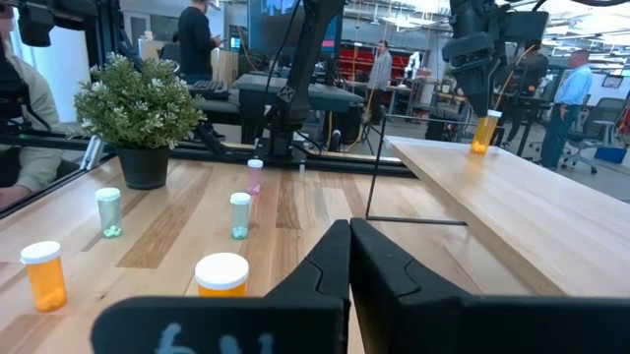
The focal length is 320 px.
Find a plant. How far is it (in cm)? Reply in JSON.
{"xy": [139, 112], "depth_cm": 47.5}
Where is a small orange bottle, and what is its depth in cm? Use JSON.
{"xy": [221, 269], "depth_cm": 27.3}
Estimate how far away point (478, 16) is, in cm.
42.2
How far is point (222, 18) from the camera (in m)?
3.694
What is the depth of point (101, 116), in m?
0.471
